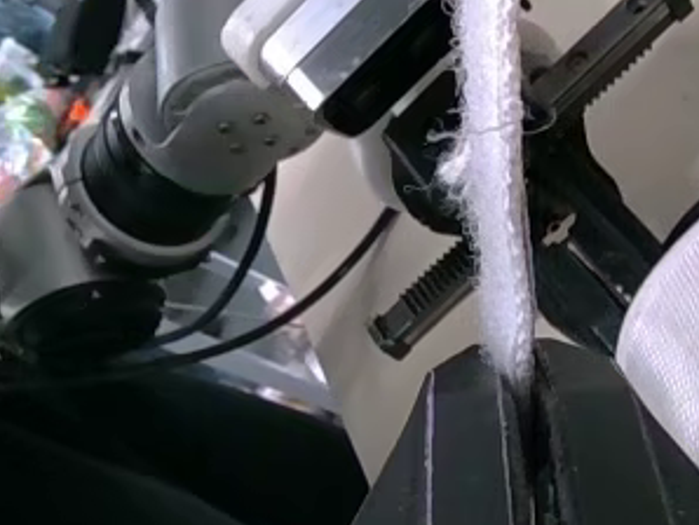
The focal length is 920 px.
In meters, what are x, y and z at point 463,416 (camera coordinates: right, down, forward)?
(0.010, 0.013, 0.077)

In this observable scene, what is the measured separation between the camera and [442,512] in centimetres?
6.7

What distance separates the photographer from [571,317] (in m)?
0.223

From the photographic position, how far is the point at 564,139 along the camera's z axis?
23.0 centimetres

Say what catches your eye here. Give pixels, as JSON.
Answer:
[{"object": "strap", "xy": [484, 76]}]

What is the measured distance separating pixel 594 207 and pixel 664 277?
4.6 cm

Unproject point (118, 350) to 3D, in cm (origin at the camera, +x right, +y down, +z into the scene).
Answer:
(-9.8, 3.8, 40.4)

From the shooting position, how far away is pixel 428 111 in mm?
227

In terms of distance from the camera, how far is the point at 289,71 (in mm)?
211

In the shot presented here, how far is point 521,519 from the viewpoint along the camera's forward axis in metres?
0.065

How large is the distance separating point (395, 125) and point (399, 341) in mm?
62

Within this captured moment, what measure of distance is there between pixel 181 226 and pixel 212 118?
73 mm

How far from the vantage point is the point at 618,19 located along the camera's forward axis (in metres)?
0.220

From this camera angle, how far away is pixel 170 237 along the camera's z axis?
14.08 inches
